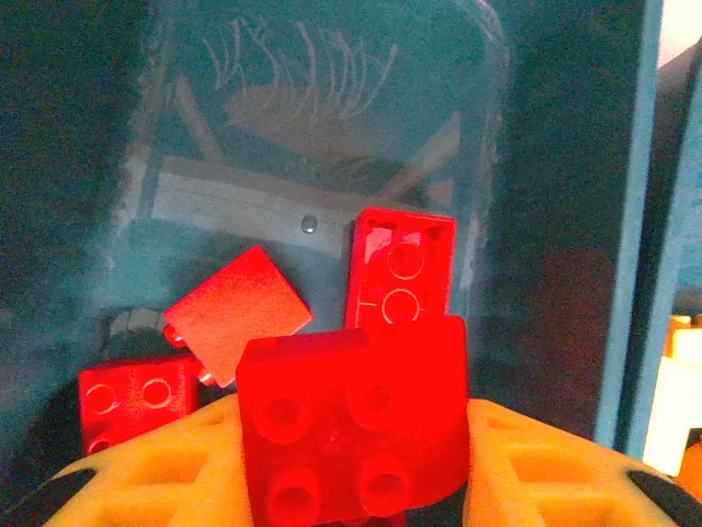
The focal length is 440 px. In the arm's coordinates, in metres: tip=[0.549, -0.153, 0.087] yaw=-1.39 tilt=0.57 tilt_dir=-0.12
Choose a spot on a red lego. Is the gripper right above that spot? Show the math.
Red lego: pixel (351, 423)
Going straight down, the gripper lands at: (355, 424)
Gap right in the image: about -0.004 m
Gap up in the image: about 0.006 m
Image right, in the arm's axes = (cos(yaw), sin(yaw)) = (cos(-1.39), sin(-1.39)) = (0.180, -0.984)
Image up, in the arm's axes = (-sin(yaw), cos(yaw)) = (0.984, 0.180)
Move = gap right * image right + gap up * image up = -0.004 * (0.180, -0.984) + 0.006 * (0.984, 0.180) = (0.005, 0.005) m
Target = tip + move = (0.549, -0.153) + (0.005, 0.005) = (0.554, -0.148) m
Length of the move = sqrt(0.005^2 + 0.005^2) = 0.007 m
Lined up (within 0.02 m)? 0.007 < 0.02, so yes
